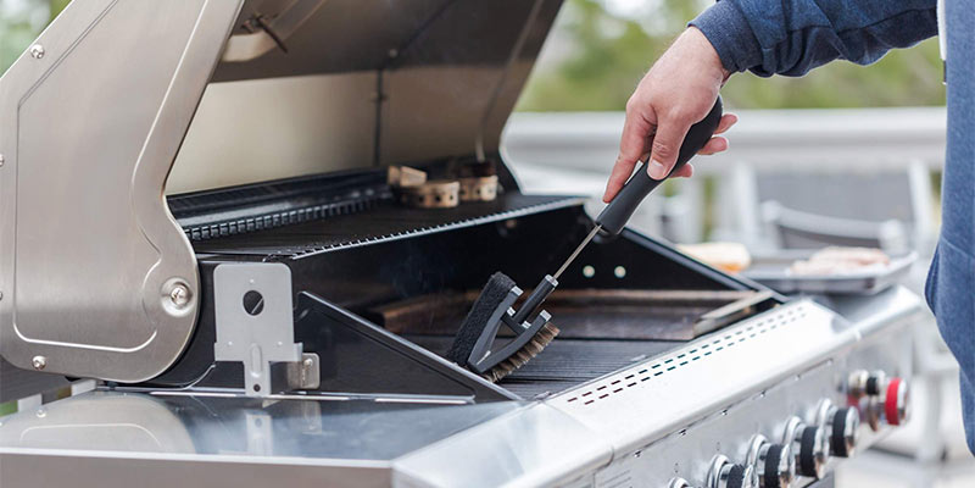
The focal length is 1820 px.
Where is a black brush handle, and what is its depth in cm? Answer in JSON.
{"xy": [648, 183], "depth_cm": 197.6}
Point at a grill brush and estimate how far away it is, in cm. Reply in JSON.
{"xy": [508, 292], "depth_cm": 190.3}
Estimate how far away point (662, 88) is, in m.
1.926
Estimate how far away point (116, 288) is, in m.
1.904
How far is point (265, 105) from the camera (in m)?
2.172
